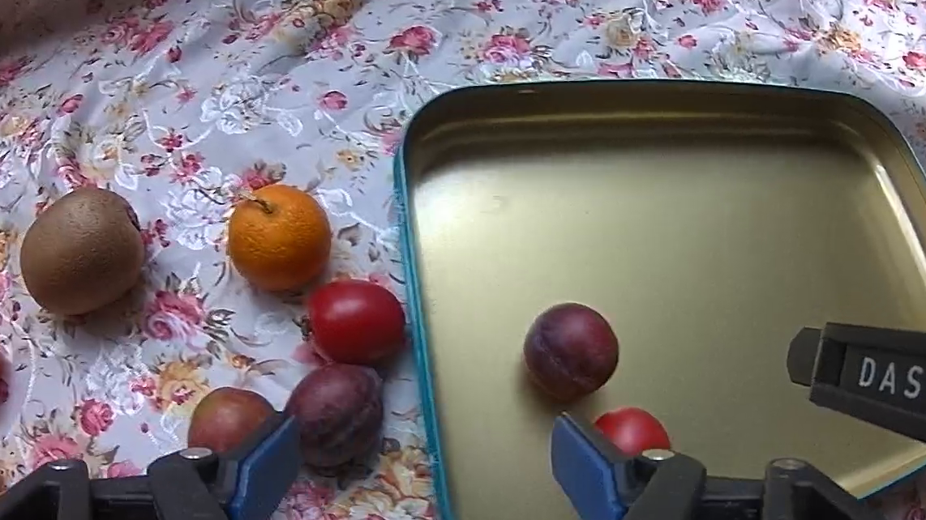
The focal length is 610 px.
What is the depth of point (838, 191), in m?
0.289
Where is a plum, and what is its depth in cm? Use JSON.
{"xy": [572, 349], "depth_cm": 21.8}
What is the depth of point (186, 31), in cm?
30.5
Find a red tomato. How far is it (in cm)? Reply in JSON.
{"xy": [356, 320], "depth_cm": 22.2}
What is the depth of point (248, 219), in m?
0.228
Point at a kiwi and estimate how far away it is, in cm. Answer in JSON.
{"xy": [81, 254], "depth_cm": 21.2}
